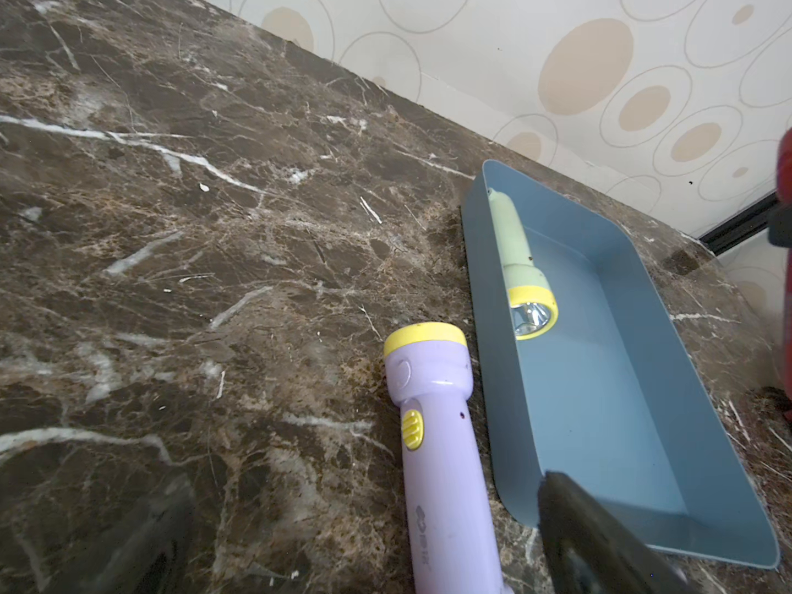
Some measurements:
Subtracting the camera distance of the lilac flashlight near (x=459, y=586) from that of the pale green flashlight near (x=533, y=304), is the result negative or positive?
positive
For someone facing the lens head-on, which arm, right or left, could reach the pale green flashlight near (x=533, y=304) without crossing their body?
left
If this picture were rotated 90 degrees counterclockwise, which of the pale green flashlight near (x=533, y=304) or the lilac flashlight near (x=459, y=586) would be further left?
the pale green flashlight
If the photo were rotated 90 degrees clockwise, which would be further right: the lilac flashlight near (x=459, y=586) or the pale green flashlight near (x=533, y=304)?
the pale green flashlight
